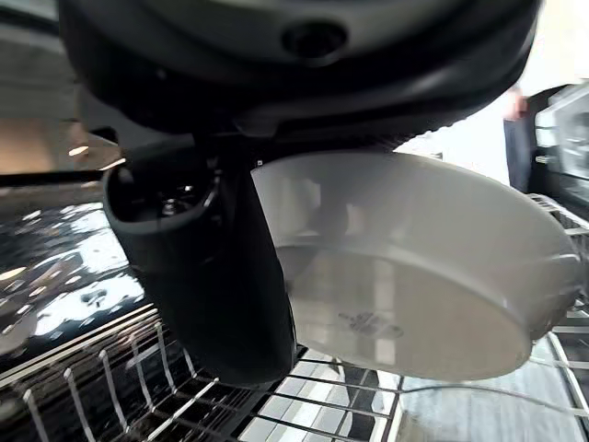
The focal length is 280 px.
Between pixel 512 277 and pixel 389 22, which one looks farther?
pixel 512 277

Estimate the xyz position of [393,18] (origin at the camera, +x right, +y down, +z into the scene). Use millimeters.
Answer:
(16, -34, 45)

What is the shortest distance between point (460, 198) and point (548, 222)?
4.3 cm

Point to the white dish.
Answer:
[414, 267]

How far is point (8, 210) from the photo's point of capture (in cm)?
18.5

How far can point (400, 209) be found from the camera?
8.5 centimetres

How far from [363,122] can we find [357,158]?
0.95 inches

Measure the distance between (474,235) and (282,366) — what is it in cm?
7.5

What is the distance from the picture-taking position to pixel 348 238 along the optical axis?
0.091 meters

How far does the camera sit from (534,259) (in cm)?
9.9

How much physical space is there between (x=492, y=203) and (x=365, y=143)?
1.90 inches

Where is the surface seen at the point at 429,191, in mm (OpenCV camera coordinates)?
(42, -12, 86)

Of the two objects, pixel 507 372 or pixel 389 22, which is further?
pixel 507 372

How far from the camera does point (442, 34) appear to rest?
0.046 meters

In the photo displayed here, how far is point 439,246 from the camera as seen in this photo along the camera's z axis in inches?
3.39

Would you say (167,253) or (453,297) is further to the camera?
(453,297)

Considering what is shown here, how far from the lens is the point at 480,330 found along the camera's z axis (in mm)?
111

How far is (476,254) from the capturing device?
91 millimetres
